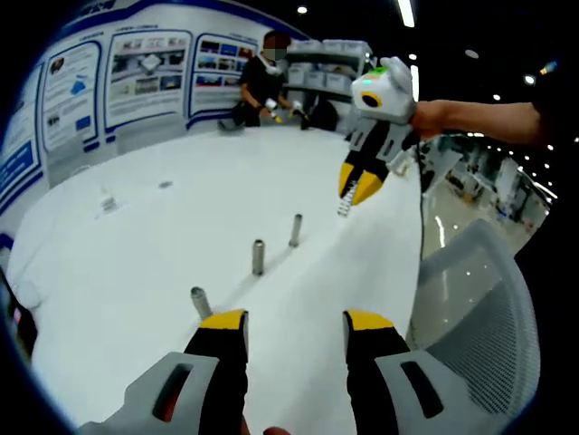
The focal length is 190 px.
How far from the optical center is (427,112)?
18.9cm

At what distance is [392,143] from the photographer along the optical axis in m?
0.21

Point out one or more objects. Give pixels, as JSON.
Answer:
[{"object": "grey mesh chair", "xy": [479, 307]}]

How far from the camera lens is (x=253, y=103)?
1213 millimetres

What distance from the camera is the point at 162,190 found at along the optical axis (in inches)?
15.69

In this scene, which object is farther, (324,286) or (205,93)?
(205,93)

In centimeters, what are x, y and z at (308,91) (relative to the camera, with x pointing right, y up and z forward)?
(24.0, 187.1, 229.0)

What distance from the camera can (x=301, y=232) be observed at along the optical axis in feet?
1.15

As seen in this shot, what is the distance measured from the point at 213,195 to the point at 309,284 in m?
0.30

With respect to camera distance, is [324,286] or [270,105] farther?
[270,105]

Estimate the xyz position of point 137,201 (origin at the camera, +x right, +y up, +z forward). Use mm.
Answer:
(-366, 48, 346)

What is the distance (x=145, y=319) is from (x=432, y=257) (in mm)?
478

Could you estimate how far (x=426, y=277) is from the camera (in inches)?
11.61

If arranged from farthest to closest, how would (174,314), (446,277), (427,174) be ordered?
(427,174)
(446,277)
(174,314)

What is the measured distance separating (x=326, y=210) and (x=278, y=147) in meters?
0.55

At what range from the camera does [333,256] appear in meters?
0.31

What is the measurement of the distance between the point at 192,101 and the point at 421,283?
2.50 meters

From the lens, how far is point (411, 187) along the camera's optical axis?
0.71 meters
